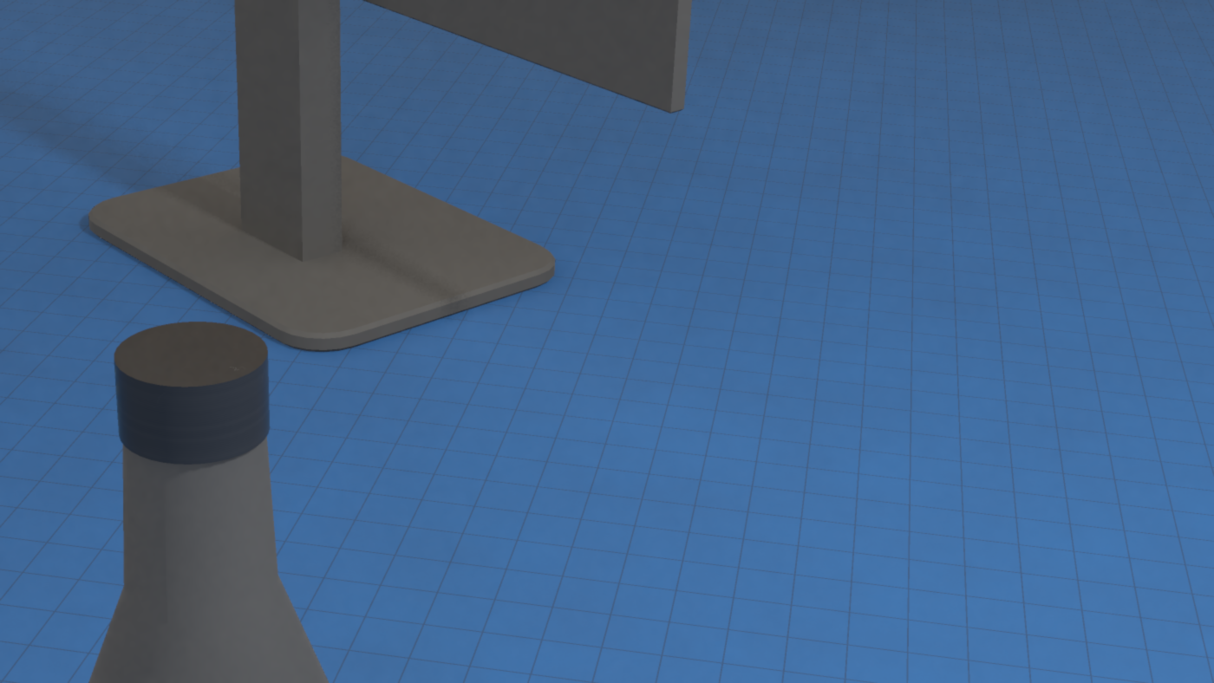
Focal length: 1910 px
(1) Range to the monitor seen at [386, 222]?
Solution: Roughly 103.8 cm
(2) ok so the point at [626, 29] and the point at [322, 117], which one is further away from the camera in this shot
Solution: The point at [322, 117]
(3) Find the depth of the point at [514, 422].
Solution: Roughly 85.6 cm
